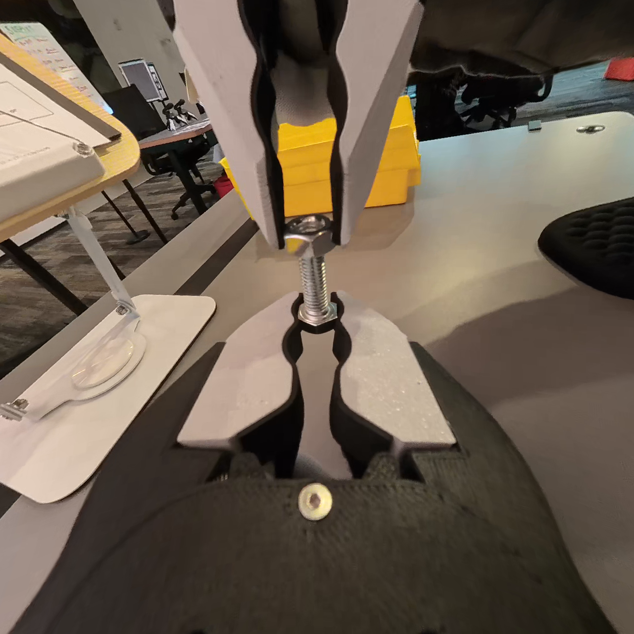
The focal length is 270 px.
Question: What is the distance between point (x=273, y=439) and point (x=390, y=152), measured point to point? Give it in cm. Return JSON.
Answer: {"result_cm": 39.0}

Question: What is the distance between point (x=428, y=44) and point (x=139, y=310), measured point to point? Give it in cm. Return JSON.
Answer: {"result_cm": 38.9}

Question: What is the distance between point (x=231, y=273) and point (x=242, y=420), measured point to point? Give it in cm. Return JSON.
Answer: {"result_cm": 33.7}

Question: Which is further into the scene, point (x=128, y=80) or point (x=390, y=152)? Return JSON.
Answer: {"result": "point (x=128, y=80)"}

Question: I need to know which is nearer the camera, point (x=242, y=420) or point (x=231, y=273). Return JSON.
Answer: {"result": "point (x=242, y=420)"}

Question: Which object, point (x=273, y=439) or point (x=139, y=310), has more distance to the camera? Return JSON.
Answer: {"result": "point (x=139, y=310)"}

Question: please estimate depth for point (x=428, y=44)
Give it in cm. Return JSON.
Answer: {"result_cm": 15.6}

